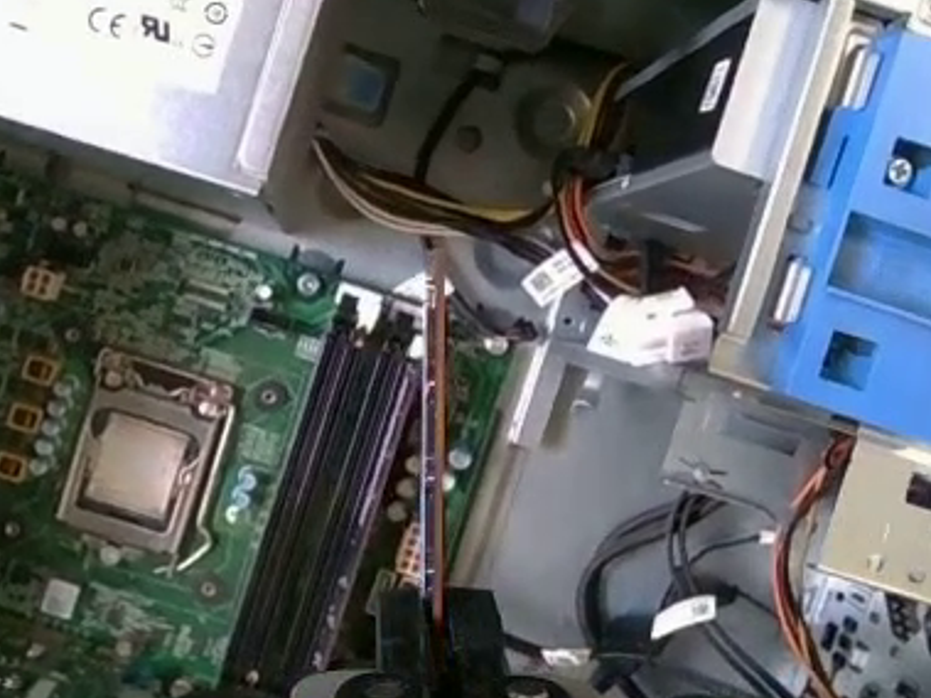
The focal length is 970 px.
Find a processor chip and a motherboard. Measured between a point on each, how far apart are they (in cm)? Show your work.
Processor chip: pixel (146, 463), depth ~ 35.2 cm
Motherboard: pixel (70, 396), depth ~ 35.3 cm
Offset in the image plane ~ 3.7 cm
Depth offset = 35.3 - 35.2 = 0.1 cm
Total distance = sqrt(offset in the image plane**2 + depth offset**2) = sqrt(3.7**2 + 0.1**2) = 3.7 cm
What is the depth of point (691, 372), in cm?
23.0
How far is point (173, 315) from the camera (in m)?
0.355
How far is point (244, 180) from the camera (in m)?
0.212
